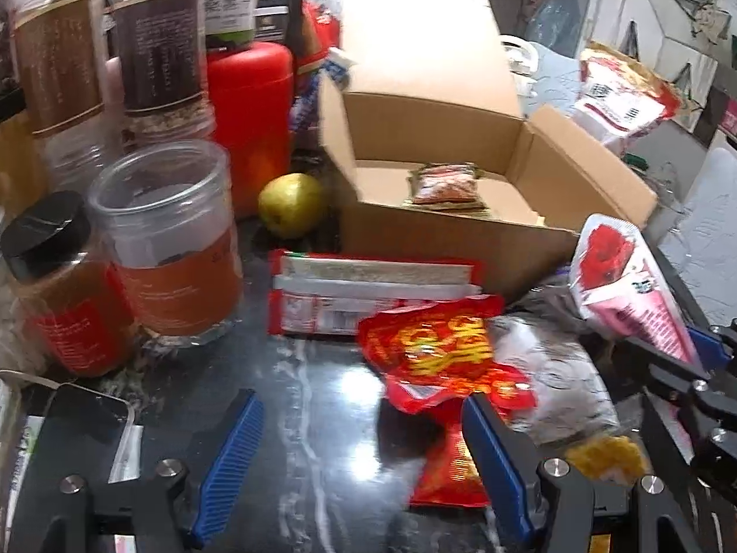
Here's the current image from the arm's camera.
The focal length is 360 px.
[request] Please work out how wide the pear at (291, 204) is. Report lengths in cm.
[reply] 5.7 centimetres
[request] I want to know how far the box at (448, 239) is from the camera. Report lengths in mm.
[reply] 211 millimetres
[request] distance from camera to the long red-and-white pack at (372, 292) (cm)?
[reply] 22.1 centimetres
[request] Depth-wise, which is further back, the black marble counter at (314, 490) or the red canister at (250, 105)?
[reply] the red canister
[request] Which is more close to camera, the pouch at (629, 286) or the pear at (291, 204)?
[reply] the pouch
